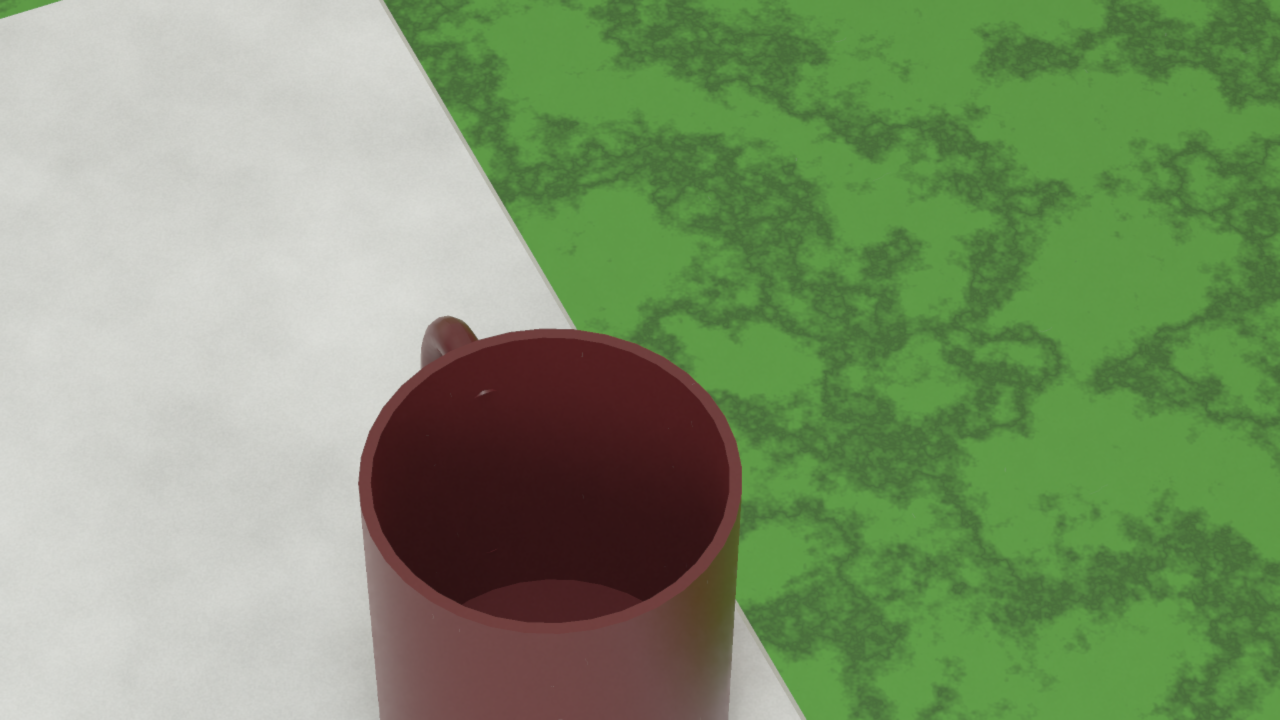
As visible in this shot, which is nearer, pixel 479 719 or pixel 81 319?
pixel 479 719

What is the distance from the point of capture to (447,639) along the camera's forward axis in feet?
2.47

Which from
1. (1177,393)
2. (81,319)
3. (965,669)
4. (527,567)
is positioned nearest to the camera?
(527,567)

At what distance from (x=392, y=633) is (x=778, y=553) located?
100.2 centimetres

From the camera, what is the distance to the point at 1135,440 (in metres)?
1.82

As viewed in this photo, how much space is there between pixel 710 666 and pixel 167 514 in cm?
18.4

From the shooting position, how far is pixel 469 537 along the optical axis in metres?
0.85

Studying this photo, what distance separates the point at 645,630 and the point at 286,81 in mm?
312

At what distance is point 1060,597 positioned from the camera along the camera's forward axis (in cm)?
174.9

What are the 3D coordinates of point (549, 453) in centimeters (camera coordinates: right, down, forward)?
(-2.3, 2.4, 83.1)

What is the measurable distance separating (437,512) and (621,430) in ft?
0.18

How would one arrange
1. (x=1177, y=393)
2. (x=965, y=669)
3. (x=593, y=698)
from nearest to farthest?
(x=593, y=698), (x=965, y=669), (x=1177, y=393)

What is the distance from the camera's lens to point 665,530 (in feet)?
2.75

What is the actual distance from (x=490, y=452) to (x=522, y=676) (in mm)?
89

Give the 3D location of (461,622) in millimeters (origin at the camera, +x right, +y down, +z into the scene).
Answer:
(-41, 61, 743)

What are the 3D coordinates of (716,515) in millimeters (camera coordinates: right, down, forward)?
(19, 39, 801)

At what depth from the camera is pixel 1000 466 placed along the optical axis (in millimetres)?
1806

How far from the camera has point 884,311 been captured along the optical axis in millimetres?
1877

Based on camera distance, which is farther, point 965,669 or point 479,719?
point 965,669

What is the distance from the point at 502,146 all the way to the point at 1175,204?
0.41 metres

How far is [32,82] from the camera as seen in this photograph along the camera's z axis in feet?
3.27

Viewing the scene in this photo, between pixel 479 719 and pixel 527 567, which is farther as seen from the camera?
pixel 527 567

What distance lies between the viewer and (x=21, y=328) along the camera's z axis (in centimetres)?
93.4
